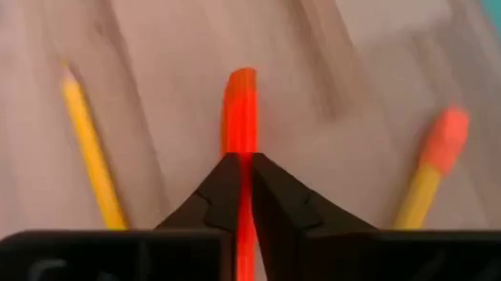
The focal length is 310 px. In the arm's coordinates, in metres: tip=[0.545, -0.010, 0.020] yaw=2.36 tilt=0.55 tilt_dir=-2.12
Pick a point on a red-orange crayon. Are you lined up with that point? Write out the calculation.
Red-orange crayon: pixel (240, 111)
Where the gripper would land: (251, 163)
Offset right in the picture ≈ -0.003 m
Offset up in the picture ≈ 0.021 m
Picture right, in the arm's axes = (cos(yaw), sin(yaw)) = (cos(2.36), sin(2.36)) = (-0.710, 0.704)
Picture up, in the arm's axes = (-sin(yaw), cos(yaw)) = (-0.704, -0.710)
Move = offset right · picture right + offset up · picture up = -0.003 · (-0.710, 0.704) + 0.021 · (-0.704, -0.710) = (-0.013, -0.017) m
Goal = tip + move = (0.545, -0.010) + (-0.013, -0.017) = (0.532, -0.027) m
Length of the move = √((-0.013)² + (-0.017)²) = 0.021 m
Lined up (within 0.02 m)? 0.021 ≥ 0.02, so no
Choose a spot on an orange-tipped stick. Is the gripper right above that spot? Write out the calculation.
Orange-tipped stick: pixel (434, 162)
Where the gripper would land: (251, 163)
Offset right in the picture ≈ 0.068 m
Offset up in the picture ≈ 0.000 m
Picture right, in the arm's axes = (cos(yaw), sin(yaw)) = (cos(2.36), sin(2.36)) = (-0.710, 0.704)
Picture up, in the arm's axes = (-sin(yaw), cos(yaw)) = (-0.704, -0.710)
Move = offset right · picture right + offset up · picture up = 0.068 · (-0.710, 0.704) + 0.000 · (-0.704, -0.710) = (-0.048, 0.048) m
Goal = tip + move = (0.545, -0.010) + (-0.048, 0.048) = (0.497, 0.038) m
Length of the move = √((-0.048)² + 0.048²) = 0.068 m
Lined up (within 0.02 m)? 0.068 ≥ 0.02, so no
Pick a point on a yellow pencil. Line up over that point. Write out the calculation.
Yellow pencil: pixel (93, 153)
Where the gripper would land: (251, 163)
Offset right in the picture ≈ -0.067 m
Offset up in the picture ≈ 0.004 m
Picture right, in the arm's axes = (cos(yaw), sin(yaw)) = (cos(2.36), sin(2.36)) = (-0.710, 0.704)
Picture up, in the arm's axes = (-sin(yaw), cos(yaw)) = (-0.704, -0.710)
Move = offset right · picture right + offset up · picture up = -0.067 · (-0.710, 0.704) + 0.004 · (-0.704, -0.710) = (0.045, -0.050) m
Goal = tip + move = (0.545, -0.010) + (0.045, -0.050) = (0.590, -0.060) m
Length of the move = √(0.045² + (-0.050)²) = 0.067 m
Already lined up (within 0.02 m)? 0.067 ≥ 0.02, so no
